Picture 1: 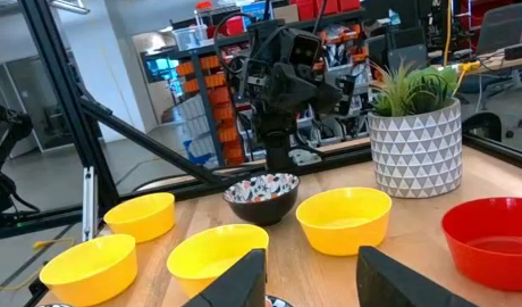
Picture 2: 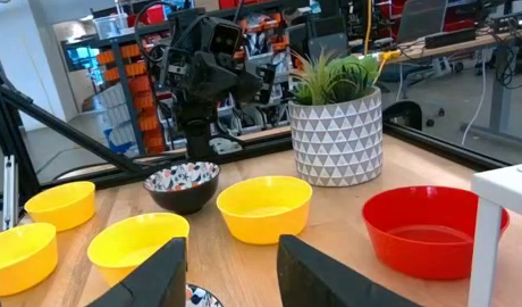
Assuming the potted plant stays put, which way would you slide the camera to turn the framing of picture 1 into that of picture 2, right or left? Right
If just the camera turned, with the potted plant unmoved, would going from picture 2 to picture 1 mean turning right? No
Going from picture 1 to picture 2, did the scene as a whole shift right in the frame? No
